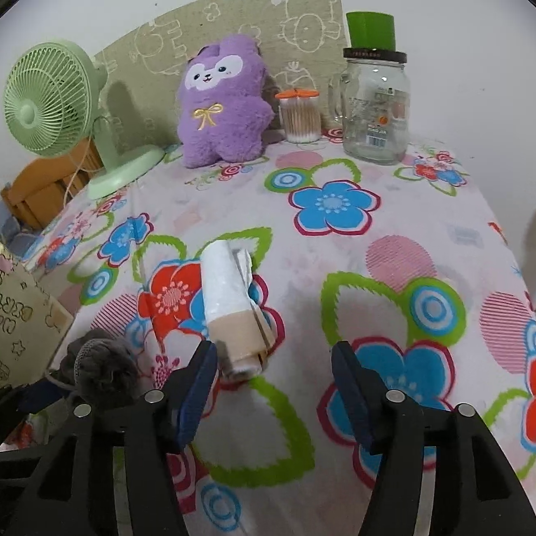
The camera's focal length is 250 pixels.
Question: The cardboard core near <231, 304>: how wide, in millimeters?
Answer: roughly 31 millimetres

Question: Report the point-to-point distance between the cotton-swab tub near <299, 116> and the purple plush toy near <222, 102>. Answer in millimeters.
Answer: roughly 106 millimetres

Question: Looking at this photo, is the purple plush toy near <222, 102> or the cardboard core near <231, 304> farther from where the picture was taken?
Answer: the purple plush toy

